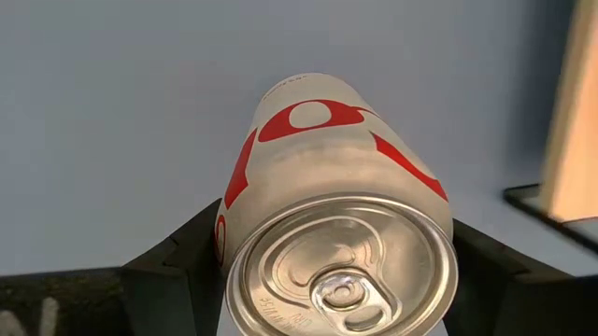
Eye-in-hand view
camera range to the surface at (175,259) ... 6.5 centimeters
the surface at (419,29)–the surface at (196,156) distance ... 17.2 centimeters
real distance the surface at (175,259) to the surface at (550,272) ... 8.0 centimeters
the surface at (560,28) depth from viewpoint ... 21.2 centimeters
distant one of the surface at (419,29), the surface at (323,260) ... the surface at (419,29)
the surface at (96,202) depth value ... 20.7 centimeters
